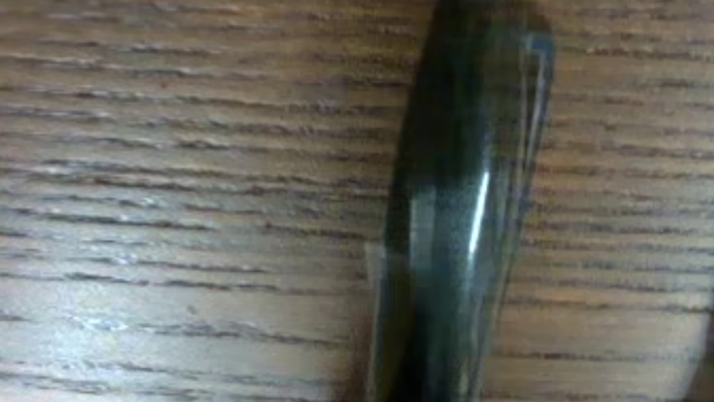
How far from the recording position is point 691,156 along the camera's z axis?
6.8 centimetres

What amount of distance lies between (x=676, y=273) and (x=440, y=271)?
0.027 m

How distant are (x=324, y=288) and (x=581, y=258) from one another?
30mm

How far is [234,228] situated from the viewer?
80 mm

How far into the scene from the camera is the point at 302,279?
8.2 cm

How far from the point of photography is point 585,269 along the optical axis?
0.250 feet

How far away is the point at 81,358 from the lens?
0.093 m

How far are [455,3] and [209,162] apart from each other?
0.032 meters

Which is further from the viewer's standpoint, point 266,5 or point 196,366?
point 196,366

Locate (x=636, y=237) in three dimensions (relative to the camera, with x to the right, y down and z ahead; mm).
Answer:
(31, 4, 73)

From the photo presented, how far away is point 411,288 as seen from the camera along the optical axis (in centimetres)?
7.3

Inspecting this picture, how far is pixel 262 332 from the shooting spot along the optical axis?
0.285 feet

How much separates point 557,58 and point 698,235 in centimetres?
2.6

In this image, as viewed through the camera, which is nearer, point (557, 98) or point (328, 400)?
point (557, 98)

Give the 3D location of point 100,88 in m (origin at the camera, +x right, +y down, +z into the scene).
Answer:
(-0.026, -0.011, 0.074)

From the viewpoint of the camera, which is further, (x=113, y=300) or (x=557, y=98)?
(x=113, y=300)

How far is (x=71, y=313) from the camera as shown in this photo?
8.9 centimetres

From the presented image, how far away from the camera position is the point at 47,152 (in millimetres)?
78

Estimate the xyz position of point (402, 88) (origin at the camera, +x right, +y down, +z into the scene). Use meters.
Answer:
(0.005, -0.011, 0.069)

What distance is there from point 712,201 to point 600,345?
0.074 ft
